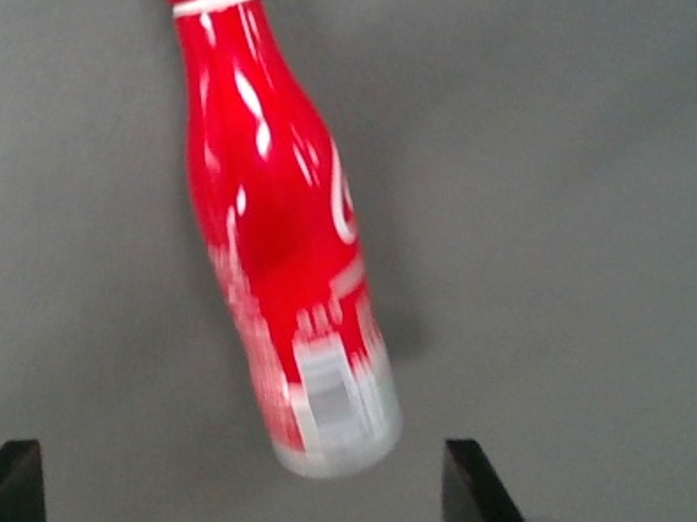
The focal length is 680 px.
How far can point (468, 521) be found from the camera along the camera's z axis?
0.387ft

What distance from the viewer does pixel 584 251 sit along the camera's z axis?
0.936 feet

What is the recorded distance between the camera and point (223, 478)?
29.3 cm

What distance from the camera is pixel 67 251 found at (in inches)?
9.52

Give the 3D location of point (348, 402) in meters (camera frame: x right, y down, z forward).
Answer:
(-0.001, 0.049, 0.238)

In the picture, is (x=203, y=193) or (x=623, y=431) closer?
(x=203, y=193)

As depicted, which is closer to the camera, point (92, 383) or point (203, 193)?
point (203, 193)

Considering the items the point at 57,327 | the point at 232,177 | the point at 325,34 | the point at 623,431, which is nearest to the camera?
the point at 232,177

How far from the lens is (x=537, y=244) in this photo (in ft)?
0.917

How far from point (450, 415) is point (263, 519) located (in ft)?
0.310

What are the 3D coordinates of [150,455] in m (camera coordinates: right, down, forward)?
(-0.083, 0.081, 0.282)

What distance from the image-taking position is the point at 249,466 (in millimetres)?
293

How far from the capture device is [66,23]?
212 mm

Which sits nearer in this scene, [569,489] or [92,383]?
[92,383]

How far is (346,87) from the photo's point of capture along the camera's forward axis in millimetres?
240

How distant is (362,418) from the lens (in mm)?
242

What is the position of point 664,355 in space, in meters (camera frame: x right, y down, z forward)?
(0.136, 0.041, 0.313)

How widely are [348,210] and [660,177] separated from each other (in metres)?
0.135

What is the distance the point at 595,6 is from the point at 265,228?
0.476 feet

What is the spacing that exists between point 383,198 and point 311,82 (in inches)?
2.06

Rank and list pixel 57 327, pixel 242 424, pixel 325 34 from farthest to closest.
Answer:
pixel 242 424
pixel 57 327
pixel 325 34

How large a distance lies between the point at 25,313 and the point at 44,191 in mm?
49

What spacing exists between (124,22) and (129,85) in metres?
0.021
